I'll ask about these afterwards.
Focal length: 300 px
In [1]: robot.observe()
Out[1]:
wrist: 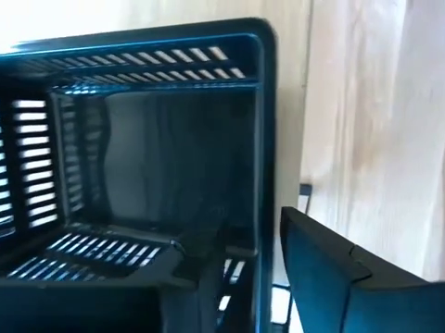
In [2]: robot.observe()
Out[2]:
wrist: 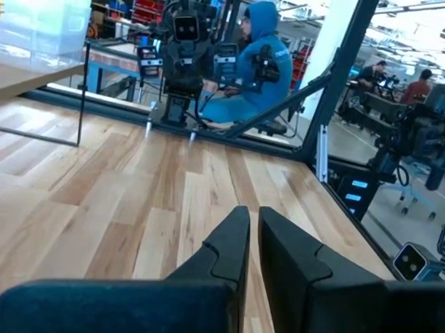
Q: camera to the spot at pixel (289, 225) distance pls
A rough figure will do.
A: 87 millimetres
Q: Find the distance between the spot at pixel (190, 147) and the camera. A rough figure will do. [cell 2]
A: 703 millimetres
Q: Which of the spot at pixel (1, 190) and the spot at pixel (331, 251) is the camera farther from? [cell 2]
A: The spot at pixel (1, 190)
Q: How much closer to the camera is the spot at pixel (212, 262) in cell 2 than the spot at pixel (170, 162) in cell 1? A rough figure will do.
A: 104 millimetres
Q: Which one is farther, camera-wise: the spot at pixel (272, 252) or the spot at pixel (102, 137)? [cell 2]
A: The spot at pixel (102, 137)
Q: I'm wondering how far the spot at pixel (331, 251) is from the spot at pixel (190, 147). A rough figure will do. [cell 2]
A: 643 millimetres
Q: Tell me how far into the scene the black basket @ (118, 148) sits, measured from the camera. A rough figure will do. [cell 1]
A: 179 millimetres
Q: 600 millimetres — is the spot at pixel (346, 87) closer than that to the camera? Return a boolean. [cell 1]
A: True
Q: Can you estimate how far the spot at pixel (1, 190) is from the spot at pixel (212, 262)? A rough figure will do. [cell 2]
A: 421 millimetres
